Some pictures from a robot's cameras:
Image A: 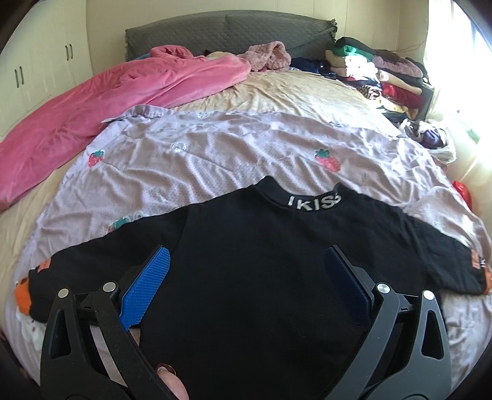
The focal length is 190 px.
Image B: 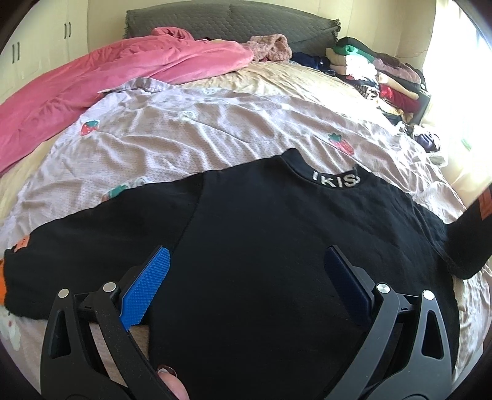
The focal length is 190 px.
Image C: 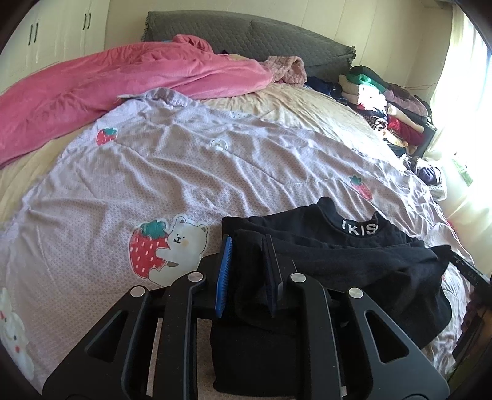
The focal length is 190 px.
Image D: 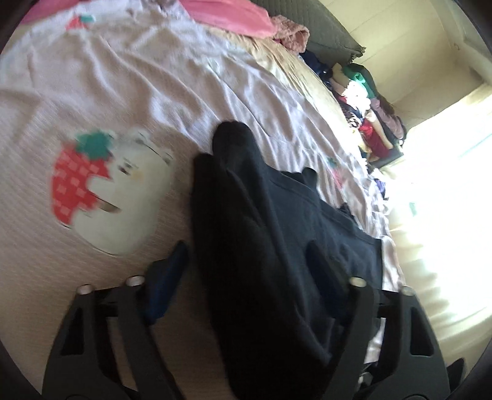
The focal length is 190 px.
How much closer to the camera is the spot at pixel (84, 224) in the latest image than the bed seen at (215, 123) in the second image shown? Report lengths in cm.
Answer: 23.2
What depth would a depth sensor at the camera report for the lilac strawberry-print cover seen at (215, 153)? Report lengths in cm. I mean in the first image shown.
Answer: 35.4
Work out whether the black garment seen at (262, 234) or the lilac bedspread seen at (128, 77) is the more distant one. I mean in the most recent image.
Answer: lilac bedspread
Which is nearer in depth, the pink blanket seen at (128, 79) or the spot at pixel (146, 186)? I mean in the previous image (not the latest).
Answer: spot at pixel (146, 186)
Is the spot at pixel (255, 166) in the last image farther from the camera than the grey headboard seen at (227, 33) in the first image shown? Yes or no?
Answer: No
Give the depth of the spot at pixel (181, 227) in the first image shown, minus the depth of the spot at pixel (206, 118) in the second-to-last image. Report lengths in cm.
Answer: -20.1
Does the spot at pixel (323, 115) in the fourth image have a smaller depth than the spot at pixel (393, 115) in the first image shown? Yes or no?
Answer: Yes
